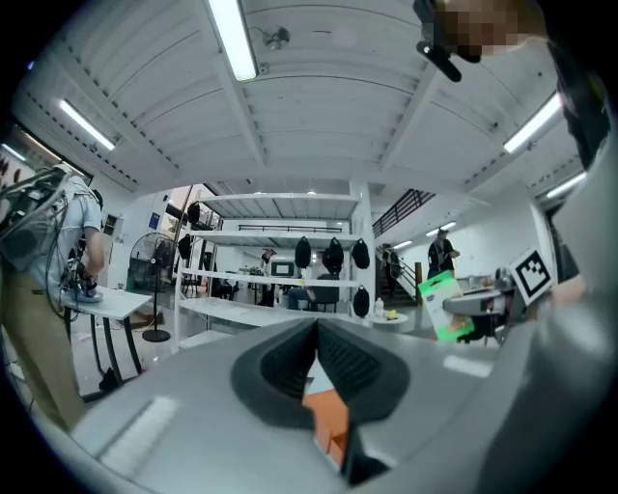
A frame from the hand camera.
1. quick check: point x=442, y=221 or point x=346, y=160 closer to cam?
point x=346, y=160
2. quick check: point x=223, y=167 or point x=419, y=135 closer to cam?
point x=419, y=135
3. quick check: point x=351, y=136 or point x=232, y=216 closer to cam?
point x=351, y=136
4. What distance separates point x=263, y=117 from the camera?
about 1.44 m
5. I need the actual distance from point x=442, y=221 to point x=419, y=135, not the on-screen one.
about 3.74 m
